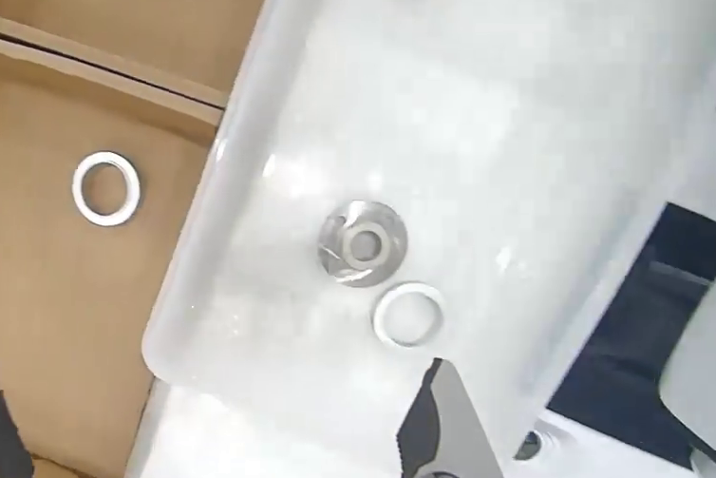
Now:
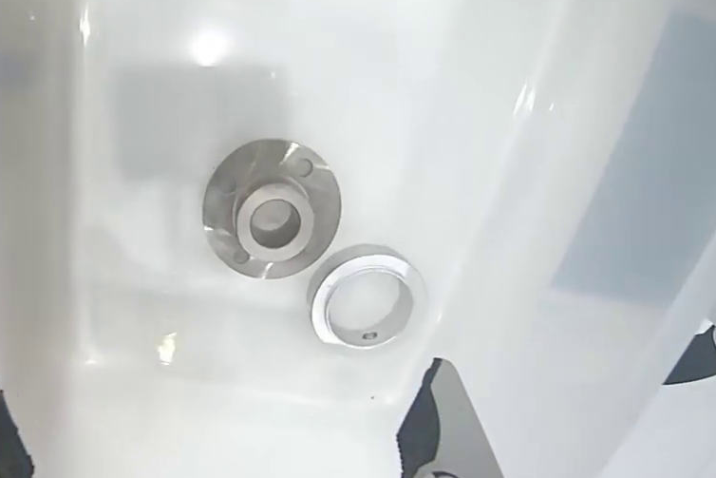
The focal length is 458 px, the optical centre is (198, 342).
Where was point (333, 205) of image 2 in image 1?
[403, 246]
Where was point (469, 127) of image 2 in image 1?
[494, 220]
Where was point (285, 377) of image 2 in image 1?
[345, 363]
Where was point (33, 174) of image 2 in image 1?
[237, 183]
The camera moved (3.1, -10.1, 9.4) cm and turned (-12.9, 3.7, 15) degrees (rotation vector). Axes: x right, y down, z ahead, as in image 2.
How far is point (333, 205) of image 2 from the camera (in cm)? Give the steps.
In image 1: (403, 246)
Lens distortion: small
Corrected for the turn = (403, 246) rotated by (12.9, -3.7, -15) degrees = (338, 85)
Shift in y = 85 - 205 = -120 px
Pixels from centre = 85 - 342 = -257 px
Depth = (focal length · move down - pixels from centre · move ahead) / shift = (458 · (-10.1) - (-257) · 9.4) / (-120) = (-4625.8 - (-2415.8)) / (-120) = -2210 / (-120) = 18.4 cm
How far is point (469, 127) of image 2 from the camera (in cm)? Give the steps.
In image 1: (494, 220)
Lens distortion: too large to triangulate
Depth by eye ≈ 17.4 cm
